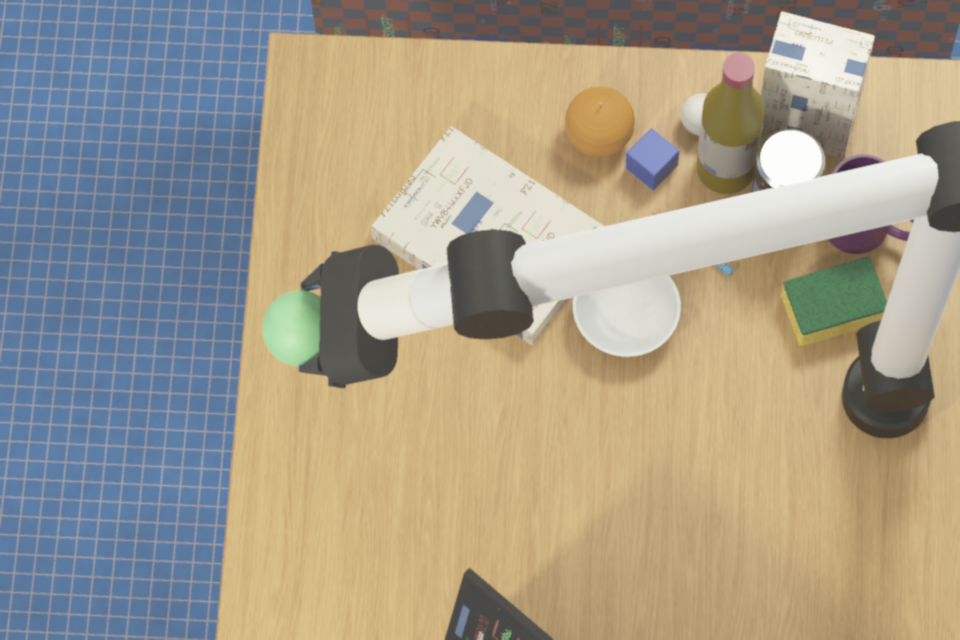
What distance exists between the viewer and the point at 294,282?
10.113ft

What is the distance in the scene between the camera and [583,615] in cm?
295.2

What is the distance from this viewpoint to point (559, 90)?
3.152 meters

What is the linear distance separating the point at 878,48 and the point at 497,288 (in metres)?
1.357

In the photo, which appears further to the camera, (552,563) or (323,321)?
(552,563)

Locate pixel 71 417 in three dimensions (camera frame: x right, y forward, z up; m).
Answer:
(-0.507, 3.834, -0.121)

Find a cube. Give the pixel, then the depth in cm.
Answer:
(652, 159), 308.1 cm

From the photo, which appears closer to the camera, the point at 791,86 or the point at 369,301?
the point at 369,301

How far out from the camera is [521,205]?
3.073m

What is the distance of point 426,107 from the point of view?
3.149 metres

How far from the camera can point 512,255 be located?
2.517 m

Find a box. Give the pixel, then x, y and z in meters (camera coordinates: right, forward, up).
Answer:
(815,81), at (0.323, 2.977, 0.230)

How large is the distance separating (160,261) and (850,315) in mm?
1175

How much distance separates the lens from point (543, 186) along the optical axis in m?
3.080

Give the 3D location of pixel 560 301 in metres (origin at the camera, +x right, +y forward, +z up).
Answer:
(0.080, 3.056, 0.018)

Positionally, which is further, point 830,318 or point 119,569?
point 119,569

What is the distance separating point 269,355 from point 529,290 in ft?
1.965

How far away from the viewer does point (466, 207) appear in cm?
307.4

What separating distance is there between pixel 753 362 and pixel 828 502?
0.160 m
